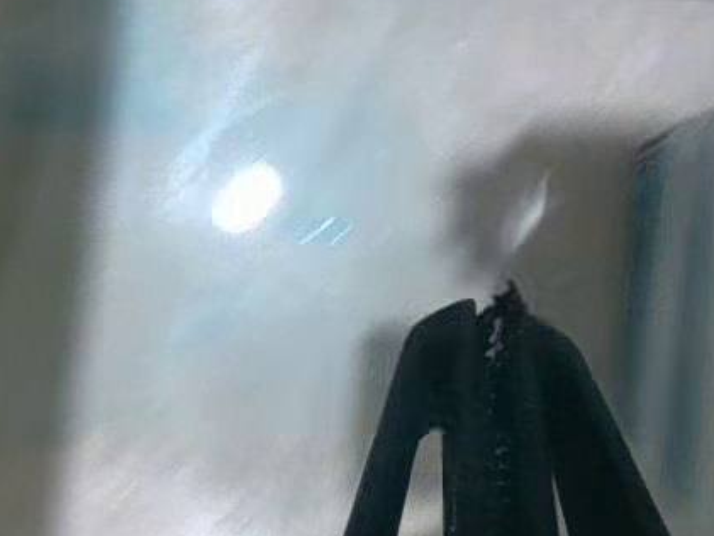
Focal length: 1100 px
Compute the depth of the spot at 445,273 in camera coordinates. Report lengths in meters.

Maybe 0.329m.

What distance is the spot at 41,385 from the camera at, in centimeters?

Estimated at 33.6cm.

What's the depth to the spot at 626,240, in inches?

It's about 12.9in away.

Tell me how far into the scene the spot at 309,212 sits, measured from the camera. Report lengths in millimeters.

330mm, roughly.

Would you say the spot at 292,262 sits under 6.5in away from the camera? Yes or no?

no

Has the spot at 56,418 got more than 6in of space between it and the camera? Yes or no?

yes

